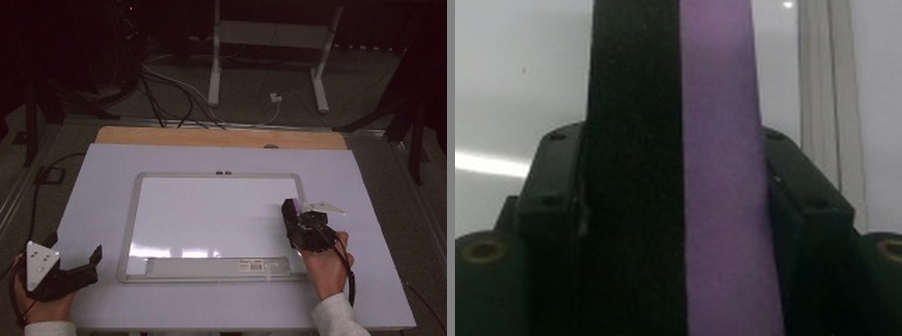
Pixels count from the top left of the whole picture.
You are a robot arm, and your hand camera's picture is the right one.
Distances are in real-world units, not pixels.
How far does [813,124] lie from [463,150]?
111 millimetres

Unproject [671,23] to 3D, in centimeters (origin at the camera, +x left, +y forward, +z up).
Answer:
(0.2, 9.7, 2.7)

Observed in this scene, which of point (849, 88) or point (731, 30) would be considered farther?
point (849, 88)

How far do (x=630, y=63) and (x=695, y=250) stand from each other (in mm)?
35

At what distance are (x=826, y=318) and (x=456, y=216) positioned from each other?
113mm

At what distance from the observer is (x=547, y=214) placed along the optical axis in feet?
0.232

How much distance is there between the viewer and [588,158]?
87 millimetres

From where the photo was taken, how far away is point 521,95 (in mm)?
169

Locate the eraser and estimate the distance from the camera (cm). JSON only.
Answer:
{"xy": [678, 78], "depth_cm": 9.3}

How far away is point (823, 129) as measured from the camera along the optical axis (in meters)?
0.171

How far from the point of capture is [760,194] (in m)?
0.087

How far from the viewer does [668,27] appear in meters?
0.096

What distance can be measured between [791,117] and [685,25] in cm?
8.3

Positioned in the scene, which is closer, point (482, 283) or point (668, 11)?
point (482, 283)

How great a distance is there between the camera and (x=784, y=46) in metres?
0.183

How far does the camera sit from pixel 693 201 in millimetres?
85

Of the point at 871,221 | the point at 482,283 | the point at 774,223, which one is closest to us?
the point at 482,283

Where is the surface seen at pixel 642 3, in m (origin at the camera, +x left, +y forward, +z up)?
(0.007, 0.098, 0.031)
